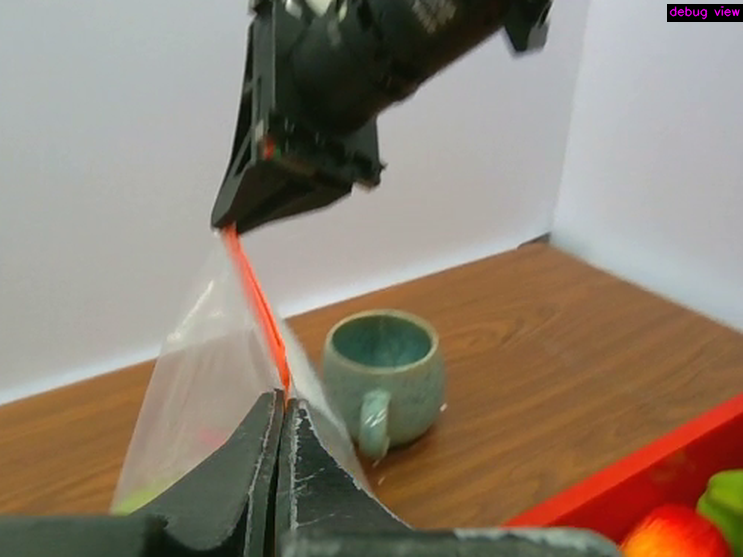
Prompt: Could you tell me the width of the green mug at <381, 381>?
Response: around 9.4cm

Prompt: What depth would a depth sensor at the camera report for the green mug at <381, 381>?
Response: around 44.0cm

